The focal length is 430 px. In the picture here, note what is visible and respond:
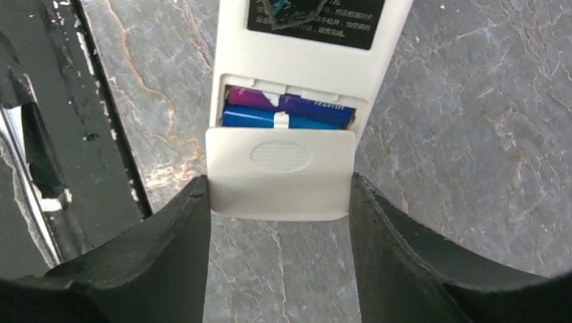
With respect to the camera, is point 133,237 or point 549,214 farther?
point 549,214

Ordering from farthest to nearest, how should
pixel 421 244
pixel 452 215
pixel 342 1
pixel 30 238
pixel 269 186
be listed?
1. pixel 452 215
2. pixel 30 238
3. pixel 269 186
4. pixel 342 1
5. pixel 421 244

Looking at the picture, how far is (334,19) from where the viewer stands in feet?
0.389

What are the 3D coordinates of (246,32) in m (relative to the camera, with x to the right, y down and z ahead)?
(-0.011, -0.037, 0.123)

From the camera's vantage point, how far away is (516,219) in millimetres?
316

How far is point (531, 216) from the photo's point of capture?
0.316 metres

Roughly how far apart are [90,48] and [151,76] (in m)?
0.040

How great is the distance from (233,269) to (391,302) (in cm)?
23.0

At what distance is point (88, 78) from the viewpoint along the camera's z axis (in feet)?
0.864

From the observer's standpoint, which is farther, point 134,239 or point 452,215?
point 452,215

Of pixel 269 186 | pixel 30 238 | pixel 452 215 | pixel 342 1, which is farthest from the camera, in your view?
pixel 452 215

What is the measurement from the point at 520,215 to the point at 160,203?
10.01 inches

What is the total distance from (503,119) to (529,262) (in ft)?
0.367

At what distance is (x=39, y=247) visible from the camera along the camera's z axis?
0.282m

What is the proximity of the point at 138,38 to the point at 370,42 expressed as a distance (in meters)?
0.184

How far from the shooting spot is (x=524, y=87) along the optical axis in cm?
29.3

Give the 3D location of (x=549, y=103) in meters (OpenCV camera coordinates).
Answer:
(0.183, -0.040, 0.297)

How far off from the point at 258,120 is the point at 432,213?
0.206 meters

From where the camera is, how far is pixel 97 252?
85mm

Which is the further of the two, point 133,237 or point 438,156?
point 438,156

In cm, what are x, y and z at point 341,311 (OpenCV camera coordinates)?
(4.0, 10.8, 31.9)

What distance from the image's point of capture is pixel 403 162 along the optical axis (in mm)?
297

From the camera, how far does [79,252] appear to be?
288 mm
